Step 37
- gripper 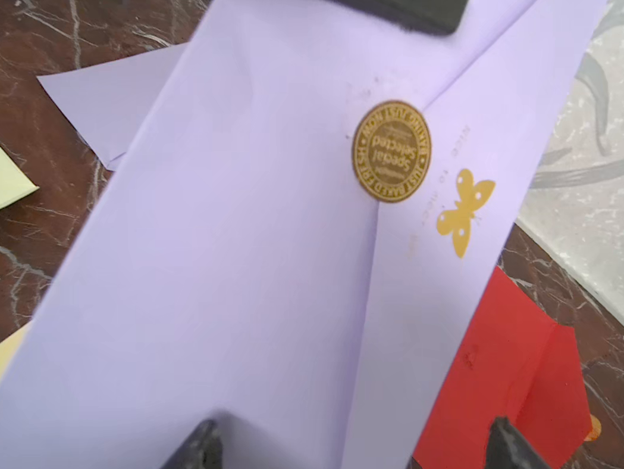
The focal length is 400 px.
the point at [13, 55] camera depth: 0.392 m
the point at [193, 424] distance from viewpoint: 0.095 m
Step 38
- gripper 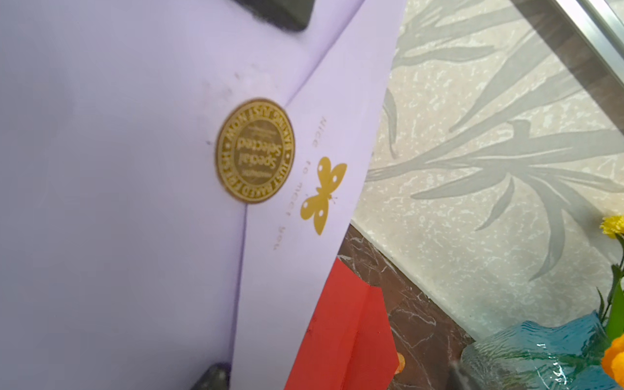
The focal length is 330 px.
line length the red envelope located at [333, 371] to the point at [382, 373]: 0.053 m
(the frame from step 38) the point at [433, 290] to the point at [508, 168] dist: 0.255 m
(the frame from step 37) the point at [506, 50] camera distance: 0.122 m
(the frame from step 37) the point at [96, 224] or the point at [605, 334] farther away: The point at [605, 334]
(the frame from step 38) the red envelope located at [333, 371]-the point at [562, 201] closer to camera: The red envelope located at [333, 371]
